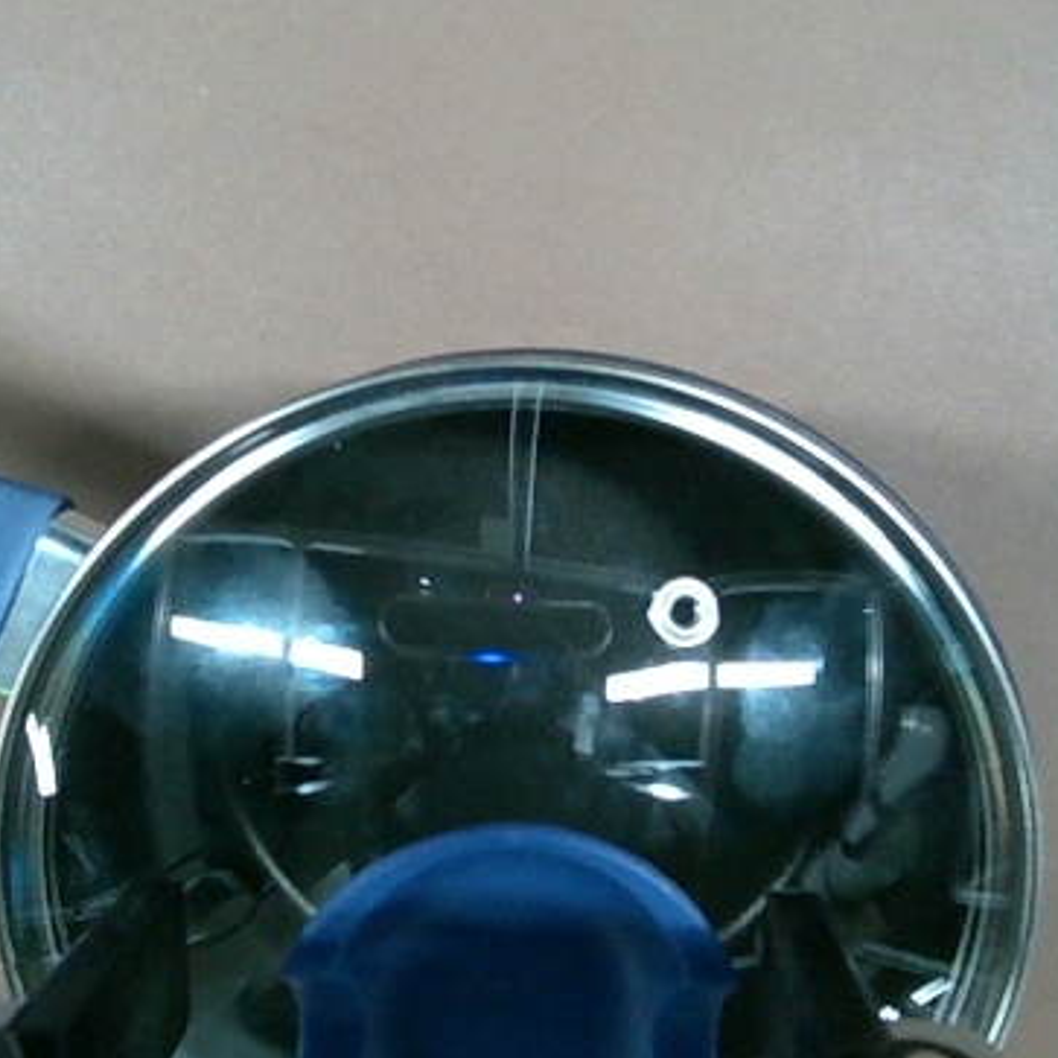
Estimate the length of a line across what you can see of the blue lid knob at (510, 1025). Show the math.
Physical size ≈ 5.2 cm
Edge pixels: (301, 1025), (718, 1025)
Apparent size = 718 − 301 = 417 px
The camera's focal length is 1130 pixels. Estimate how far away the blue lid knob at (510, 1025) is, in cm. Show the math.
Depth = focal length × physical size ÷ apparent size = 1130 × 5.2 ÷ 417 = 14.1 cm
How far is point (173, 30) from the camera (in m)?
0.243
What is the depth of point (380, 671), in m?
0.195
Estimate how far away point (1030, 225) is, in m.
0.251
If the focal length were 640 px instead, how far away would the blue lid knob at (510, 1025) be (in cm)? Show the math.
Depth = focal length × physical size ÷ apparent size = 640 × 5.2 ÷ 417 = 8.0 cm
